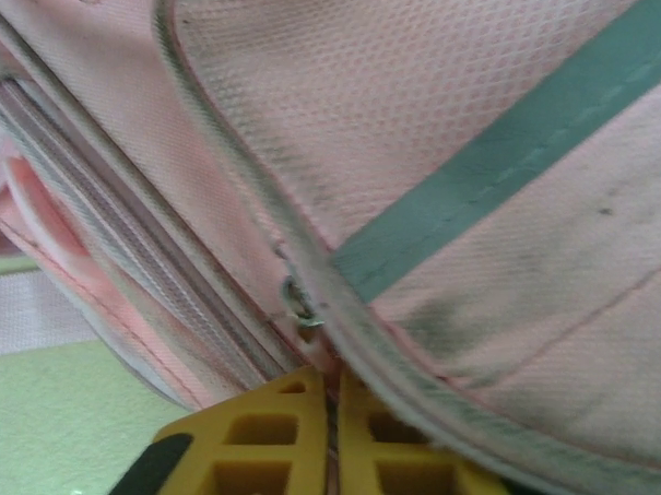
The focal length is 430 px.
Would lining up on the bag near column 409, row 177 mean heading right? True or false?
true

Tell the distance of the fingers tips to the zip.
approx. 4.0 cm

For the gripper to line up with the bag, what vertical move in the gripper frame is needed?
up: 5.1 cm

